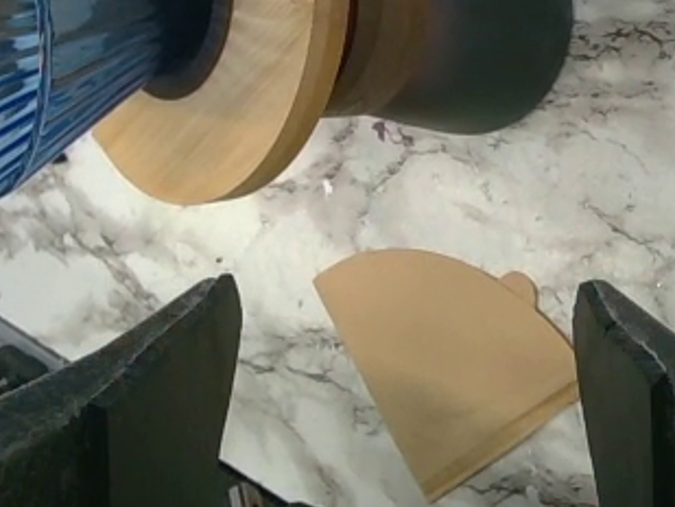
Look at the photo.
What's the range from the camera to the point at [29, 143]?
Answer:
18.1 centimeters
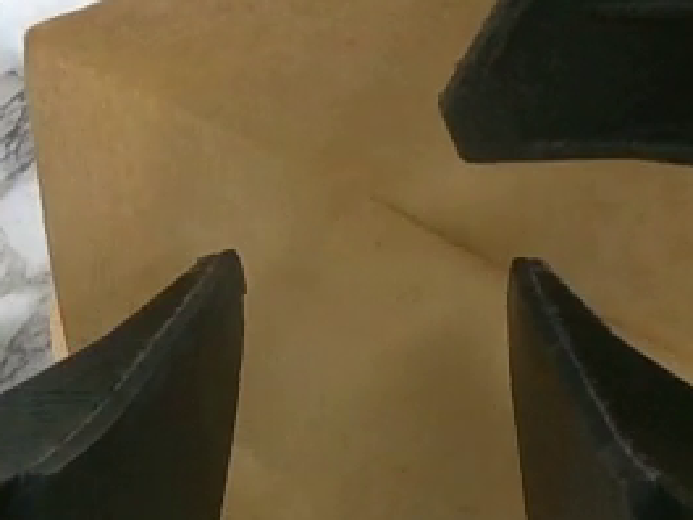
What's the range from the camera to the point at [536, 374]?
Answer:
11.5 centimeters
